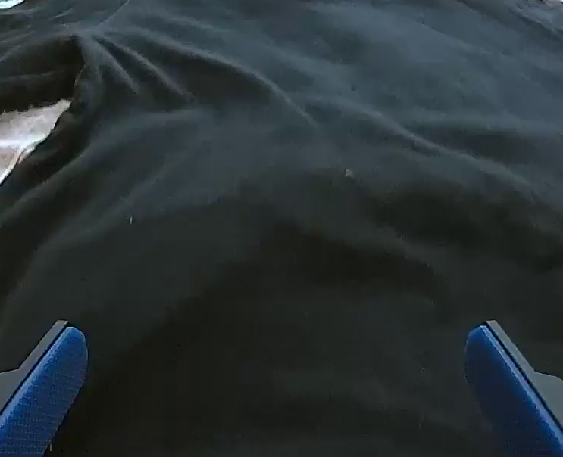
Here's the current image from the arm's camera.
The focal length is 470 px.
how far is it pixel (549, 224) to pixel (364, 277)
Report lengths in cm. 10.0 centimetres
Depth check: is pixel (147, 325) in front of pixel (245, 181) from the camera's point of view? yes
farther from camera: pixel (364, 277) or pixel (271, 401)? pixel (364, 277)
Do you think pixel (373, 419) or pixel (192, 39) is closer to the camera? pixel (373, 419)
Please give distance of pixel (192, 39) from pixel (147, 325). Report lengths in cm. 17.7 centimetres
